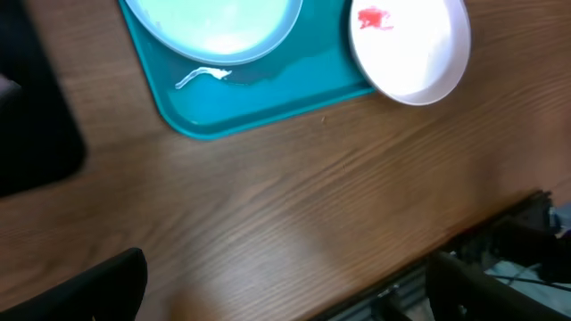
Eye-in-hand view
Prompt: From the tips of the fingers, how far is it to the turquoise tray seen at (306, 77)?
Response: 0.286 metres

